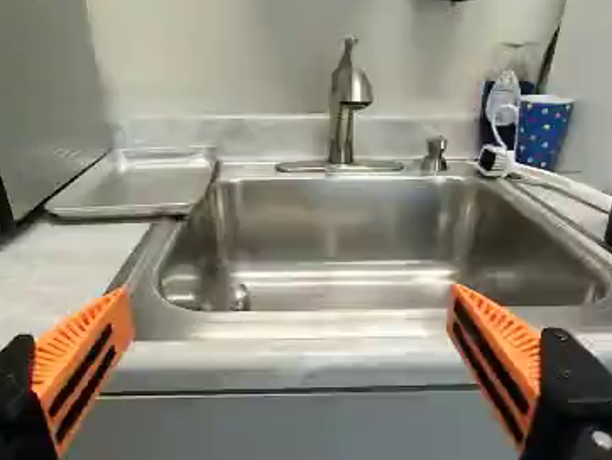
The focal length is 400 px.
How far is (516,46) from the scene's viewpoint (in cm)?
80.1

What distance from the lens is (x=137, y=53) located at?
2.588ft

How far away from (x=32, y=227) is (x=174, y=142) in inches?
14.21

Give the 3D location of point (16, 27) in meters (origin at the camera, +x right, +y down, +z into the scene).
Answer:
(-0.390, -0.272, 0.504)

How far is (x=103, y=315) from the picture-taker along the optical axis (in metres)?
0.155

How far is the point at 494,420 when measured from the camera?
0.417 meters

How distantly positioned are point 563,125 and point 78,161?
2.892 ft

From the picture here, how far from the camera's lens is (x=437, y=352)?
384 mm

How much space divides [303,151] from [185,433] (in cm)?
62.4

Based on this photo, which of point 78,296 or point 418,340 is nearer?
point 418,340

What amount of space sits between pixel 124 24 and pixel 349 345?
755 millimetres

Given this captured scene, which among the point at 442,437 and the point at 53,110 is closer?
the point at 442,437

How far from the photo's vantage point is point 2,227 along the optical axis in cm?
50.3

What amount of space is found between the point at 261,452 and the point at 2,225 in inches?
16.74

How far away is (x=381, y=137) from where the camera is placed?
89.2 cm

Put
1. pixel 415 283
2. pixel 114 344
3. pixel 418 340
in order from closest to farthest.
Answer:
pixel 114 344, pixel 418 340, pixel 415 283

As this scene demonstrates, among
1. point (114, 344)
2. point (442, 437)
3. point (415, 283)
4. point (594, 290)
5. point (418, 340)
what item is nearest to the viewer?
point (114, 344)

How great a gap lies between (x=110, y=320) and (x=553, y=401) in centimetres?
15.4

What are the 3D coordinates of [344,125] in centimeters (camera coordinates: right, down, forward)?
(7.1, -19.7, 75.4)

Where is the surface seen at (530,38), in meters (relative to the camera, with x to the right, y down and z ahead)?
(0.466, -0.401, 0.835)

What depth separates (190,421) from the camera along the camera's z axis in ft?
1.279

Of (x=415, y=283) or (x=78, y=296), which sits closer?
(x=78, y=296)

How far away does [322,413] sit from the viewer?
39.6 centimetres
